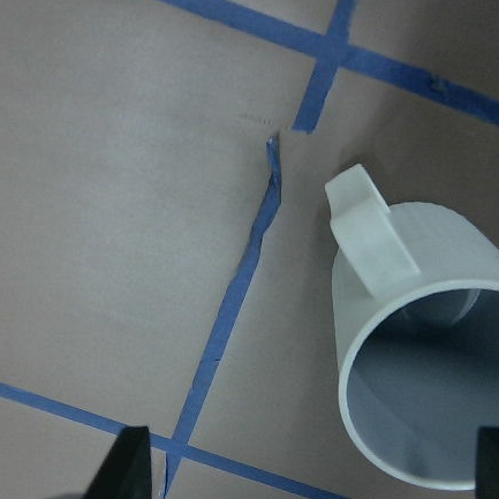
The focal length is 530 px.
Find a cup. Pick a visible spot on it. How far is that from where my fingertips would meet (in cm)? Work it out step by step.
Where the fingertips would meet: pixel (309, 440), depth ≈ 16.0 cm
Cup: pixel (453, 347), depth ≈ 26.3 cm
Ahead = object depth - fingertip depth = 26.3 - 16.0 = 10.3 cm
Right of the fingertips ≈ 7.9 cm
Down from the fingertips ≈ -0.9 cm
Total distance = √(ahead² + right² + down²) = √(10.3² + 7.9² + (-0.9)²) = 13.0 cm
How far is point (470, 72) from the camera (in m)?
0.232
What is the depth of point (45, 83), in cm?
24.5
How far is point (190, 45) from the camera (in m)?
0.235
